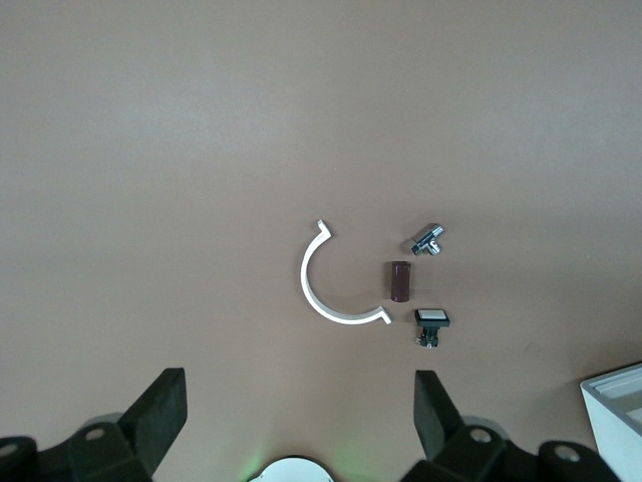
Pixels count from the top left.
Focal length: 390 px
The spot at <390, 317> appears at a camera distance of 651 mm.
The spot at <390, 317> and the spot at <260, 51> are 461 mm apart.
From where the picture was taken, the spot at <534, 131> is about 579 mm away.
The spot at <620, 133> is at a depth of 576 mm.
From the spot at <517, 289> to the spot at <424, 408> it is 569 mm.
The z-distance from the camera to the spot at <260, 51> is 565 mm.
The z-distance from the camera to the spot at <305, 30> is 557 mm.
